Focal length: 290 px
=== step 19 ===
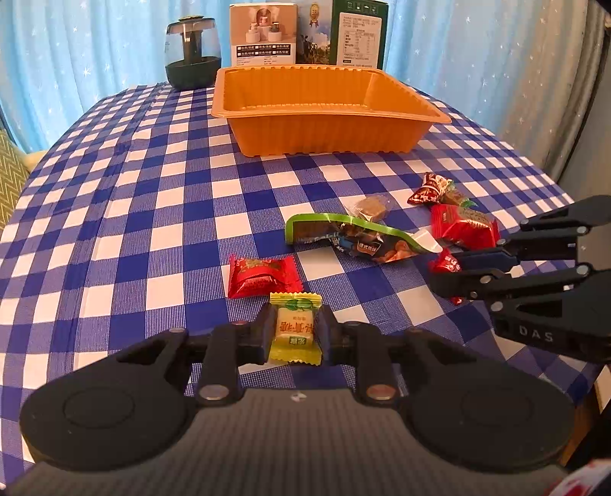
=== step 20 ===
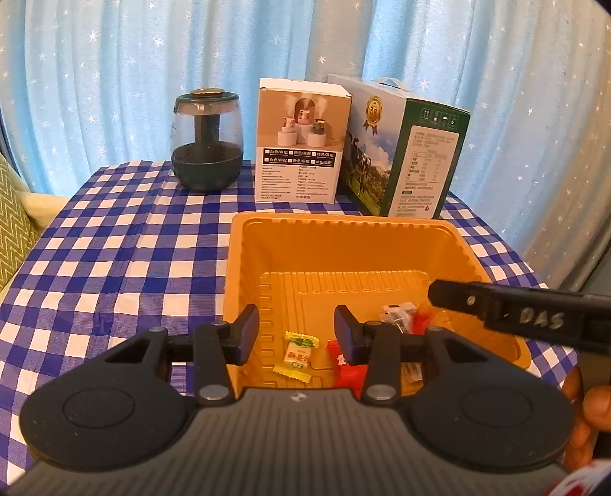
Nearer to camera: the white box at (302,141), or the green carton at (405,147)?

The green carton

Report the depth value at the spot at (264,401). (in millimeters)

About 57 mm

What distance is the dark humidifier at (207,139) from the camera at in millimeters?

About 428 mm

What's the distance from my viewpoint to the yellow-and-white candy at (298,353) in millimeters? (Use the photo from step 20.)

About 239 mm

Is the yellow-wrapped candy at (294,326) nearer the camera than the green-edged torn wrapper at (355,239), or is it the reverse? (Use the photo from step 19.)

The yellow-wrapped candy

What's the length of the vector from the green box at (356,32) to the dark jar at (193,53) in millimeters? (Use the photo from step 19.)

About 346 mm

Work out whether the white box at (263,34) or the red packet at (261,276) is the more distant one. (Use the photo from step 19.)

The white box

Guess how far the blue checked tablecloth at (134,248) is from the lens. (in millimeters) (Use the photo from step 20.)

About 331 mm

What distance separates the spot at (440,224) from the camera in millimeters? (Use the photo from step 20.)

About 330 mm

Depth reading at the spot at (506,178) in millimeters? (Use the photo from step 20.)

About 688 mm

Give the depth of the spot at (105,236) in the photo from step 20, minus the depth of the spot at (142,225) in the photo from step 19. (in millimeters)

118 mm

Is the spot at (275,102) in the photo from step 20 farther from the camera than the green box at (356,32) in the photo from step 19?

No

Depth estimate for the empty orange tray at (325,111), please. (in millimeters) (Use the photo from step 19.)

About 259 mm

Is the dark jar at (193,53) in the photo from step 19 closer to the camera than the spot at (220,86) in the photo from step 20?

Yes

